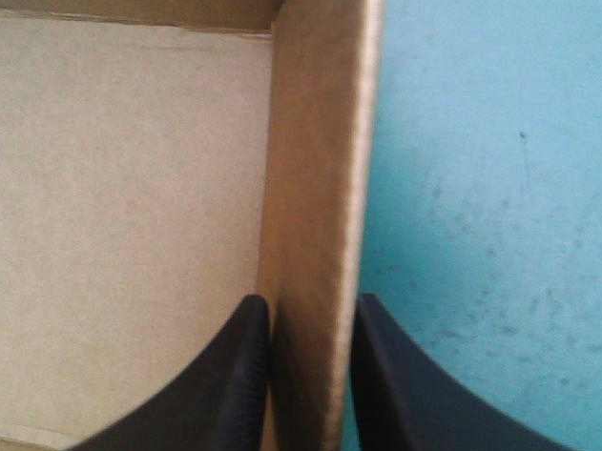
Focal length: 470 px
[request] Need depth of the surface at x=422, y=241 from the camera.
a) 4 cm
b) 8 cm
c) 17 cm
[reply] c
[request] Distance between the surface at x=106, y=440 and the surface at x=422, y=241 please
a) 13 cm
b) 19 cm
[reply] a
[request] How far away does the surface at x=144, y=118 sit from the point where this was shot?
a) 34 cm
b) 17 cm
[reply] b
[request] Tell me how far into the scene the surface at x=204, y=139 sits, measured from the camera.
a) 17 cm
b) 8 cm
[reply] a
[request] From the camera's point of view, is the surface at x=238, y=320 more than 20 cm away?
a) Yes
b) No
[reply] b
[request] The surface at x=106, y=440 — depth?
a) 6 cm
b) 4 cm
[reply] a
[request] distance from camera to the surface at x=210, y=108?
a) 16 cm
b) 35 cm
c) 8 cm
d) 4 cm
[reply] a
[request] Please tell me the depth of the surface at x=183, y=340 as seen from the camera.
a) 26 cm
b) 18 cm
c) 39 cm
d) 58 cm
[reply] b
